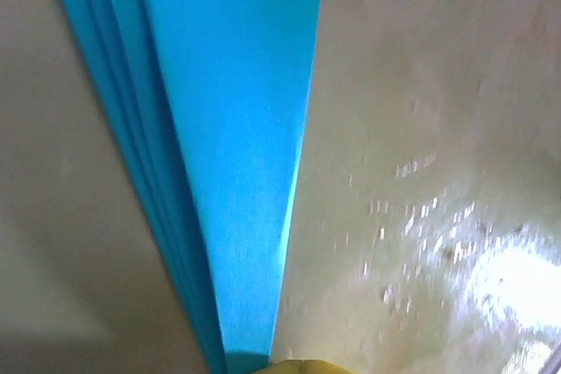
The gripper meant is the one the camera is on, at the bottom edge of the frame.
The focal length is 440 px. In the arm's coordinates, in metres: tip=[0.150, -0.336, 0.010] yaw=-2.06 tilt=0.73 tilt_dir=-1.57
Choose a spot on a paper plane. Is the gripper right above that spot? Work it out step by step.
Paper plane: at (232, 155)
Going straight down, the gripper lands at: (302, 356)
Error right in the picture ≈ -0.019 m
Error up in the picture ≈ 0.044 m
Picture right, in the arm's axes = (cos(yaw), sin(yaw)) = (cos(-2.06), sin(-2.06)) = (-0.470, -0.883)
Picture up, in the arm's axes = (-sin(yaw), cos(yaw)) = (0.883, -0.470)
Move = error right * picture right + error up * picture up = -0.019 * (-0.470, -0.883) + 0.044 * (0.883, -0.470) = (0.048, -0.004) m
Goal = tip + move = (0.150, -0.336) + (0.048, -0.004) = (0.198, -0.340) m
Length of the move = sqrt(0.048^2 + (-0.004)^2) = 0.048 m
Lined up (within 0.02 m)? 0.048 >= 0.02, so no
